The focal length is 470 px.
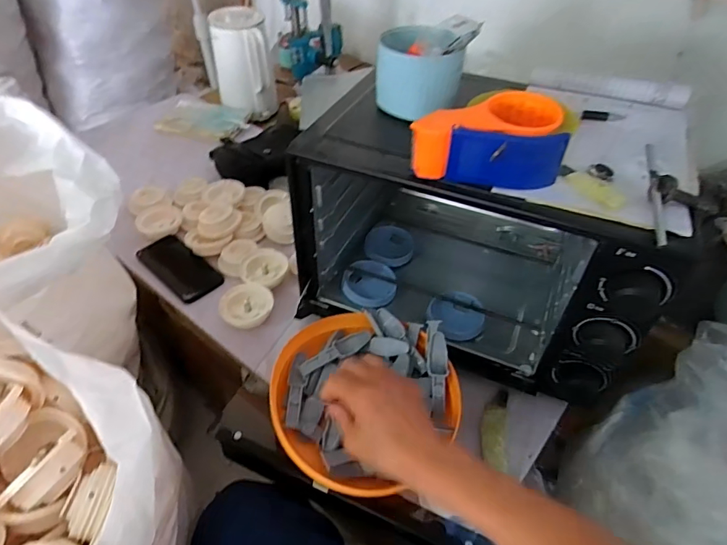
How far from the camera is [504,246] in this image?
2.794 feet

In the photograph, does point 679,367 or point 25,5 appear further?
point 25,5

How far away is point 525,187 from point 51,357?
49.5 cm

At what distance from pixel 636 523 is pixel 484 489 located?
24.1 centimetres

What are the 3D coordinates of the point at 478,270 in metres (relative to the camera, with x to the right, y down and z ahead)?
(0.197, -0.003, 0.804)

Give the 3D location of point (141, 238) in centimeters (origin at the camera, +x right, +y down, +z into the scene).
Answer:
(-39.5, -6.0, 83.7)

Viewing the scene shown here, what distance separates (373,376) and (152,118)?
1.071 metres

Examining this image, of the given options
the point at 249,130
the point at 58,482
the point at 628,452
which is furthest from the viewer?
the point at 249,130

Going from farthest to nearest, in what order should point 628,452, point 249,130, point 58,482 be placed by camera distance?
point 249,130 > point 628,452 > point 58,482

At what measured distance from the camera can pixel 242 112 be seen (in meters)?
1.194

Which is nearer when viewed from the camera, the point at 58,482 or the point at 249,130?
the point at 58,482

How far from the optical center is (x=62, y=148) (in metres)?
0.622

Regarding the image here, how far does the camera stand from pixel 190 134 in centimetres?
112.2

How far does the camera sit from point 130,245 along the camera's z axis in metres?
0.820

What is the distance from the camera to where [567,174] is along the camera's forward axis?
497mm

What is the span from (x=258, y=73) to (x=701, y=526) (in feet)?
3.752

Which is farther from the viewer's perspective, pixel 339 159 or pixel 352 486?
pixel 339 159

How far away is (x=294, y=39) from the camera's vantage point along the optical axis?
1.077 meters

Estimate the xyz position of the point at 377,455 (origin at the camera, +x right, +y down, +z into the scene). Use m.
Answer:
(0.012, 0.156, 0.399)

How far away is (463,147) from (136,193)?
711 mm

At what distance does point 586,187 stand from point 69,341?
654mm

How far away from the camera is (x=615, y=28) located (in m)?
1.016

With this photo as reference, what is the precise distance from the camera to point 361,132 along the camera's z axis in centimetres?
58.3
